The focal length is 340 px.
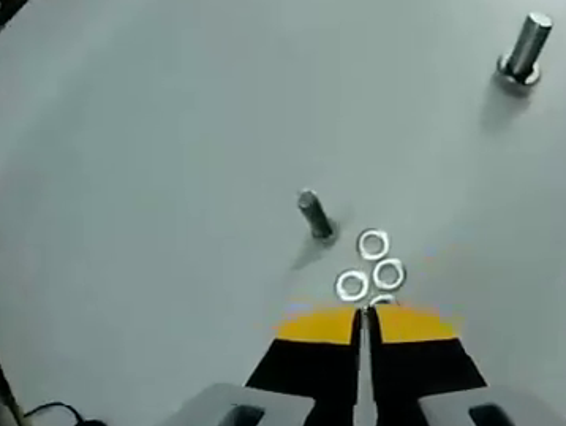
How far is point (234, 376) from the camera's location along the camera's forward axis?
0.192 m

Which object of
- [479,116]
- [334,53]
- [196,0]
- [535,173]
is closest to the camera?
[535,173]

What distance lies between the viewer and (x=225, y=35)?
0.928 feet

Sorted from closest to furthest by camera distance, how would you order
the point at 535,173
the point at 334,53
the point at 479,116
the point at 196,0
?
the point at 535,173
the point at 479,116
the point at 334,53
the point at 196,0

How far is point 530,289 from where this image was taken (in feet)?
0.519

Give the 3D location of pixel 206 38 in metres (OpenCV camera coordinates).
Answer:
(-0.082, -0.162, 0.288)

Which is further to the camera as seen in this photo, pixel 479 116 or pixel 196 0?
pixel 196 0

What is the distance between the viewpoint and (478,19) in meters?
0.221

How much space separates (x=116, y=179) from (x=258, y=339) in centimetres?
17.4

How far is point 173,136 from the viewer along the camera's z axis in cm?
25.8

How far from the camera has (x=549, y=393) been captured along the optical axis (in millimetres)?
135

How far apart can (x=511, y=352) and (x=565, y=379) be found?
4.8 cm

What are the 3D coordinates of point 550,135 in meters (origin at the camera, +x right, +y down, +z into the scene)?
(0.190, -0.050, 0.178)

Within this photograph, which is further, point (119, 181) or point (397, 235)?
point (119, 181)

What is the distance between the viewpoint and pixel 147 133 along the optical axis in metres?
0.267

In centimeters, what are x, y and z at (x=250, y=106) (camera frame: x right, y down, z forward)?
(-2.7, -8.0, 24.7)

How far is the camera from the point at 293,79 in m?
0.245

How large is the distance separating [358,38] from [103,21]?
1.202 feet

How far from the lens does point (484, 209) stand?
18.0 cm

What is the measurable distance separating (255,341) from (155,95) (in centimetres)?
22.2

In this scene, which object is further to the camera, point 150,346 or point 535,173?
point 150,346

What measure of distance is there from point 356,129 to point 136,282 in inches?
7.64

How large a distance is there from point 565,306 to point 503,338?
1.85 inches
